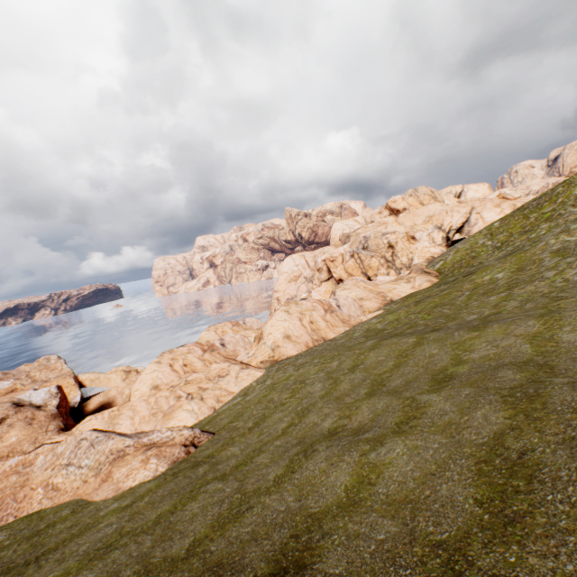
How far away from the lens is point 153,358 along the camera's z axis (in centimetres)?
7562

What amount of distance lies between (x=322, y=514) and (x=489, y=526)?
373 centimetres

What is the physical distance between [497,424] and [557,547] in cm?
382

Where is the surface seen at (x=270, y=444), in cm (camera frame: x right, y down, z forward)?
(-84, 709, 1308)

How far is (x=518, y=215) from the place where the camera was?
52.5 metres

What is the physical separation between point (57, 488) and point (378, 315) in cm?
3315

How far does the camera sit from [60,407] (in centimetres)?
3291

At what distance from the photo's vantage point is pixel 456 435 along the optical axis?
7543mm

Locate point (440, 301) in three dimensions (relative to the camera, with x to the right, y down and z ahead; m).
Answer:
(15.43, 1.33, 29.31)

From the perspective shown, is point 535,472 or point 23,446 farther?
point 23,446

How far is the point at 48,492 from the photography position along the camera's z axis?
1528 cm

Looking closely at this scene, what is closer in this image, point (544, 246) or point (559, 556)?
point (559, 556)

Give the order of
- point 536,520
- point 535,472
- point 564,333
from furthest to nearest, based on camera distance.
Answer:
point 564,333 > point 535,472 > point 536,520

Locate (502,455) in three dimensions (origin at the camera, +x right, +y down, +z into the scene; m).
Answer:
(4.50, 3.52, 6.07)

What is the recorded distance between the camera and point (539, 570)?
3607 millimetres

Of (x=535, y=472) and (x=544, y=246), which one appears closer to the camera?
(x=535, y=472)

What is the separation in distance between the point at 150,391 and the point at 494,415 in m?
30.2

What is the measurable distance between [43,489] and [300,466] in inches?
607

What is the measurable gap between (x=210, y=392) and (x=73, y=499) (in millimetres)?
11001

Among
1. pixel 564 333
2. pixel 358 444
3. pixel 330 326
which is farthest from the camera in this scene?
pixel 330 326

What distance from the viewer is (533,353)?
36.9 ft

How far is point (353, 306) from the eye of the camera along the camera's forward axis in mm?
43531

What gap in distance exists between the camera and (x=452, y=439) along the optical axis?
748 centimetres
